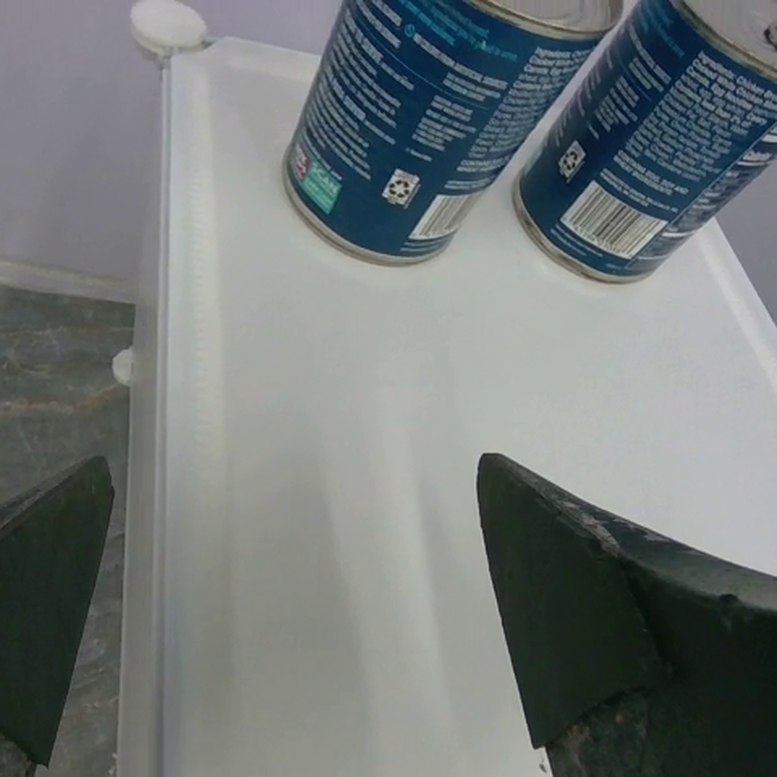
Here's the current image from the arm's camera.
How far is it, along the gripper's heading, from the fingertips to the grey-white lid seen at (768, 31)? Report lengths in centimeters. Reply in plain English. To be level with the grey-white lid seen at (768, 31), the gripper must still advance 17.6 centimeters.
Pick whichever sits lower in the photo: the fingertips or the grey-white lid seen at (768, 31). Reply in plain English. In the photo, the fingertips appear lower than the grey-white lid seen at (768, 31).
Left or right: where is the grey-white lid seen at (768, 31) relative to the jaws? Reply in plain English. To reach the grey-white lid seen at (768, 31), the hand has to go right.
